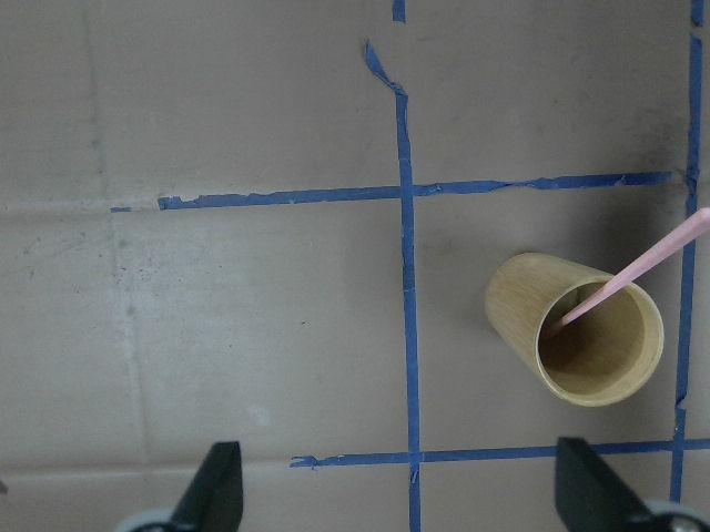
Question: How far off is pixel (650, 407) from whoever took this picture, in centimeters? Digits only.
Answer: 45.6

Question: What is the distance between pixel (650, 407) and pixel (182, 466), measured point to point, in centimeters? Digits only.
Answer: 42.6

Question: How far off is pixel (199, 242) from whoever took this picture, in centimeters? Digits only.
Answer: 43.7

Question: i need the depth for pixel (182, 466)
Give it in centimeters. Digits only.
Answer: 46.8

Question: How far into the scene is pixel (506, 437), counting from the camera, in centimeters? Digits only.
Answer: 46.1

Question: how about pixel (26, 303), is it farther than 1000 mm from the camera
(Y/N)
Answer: N

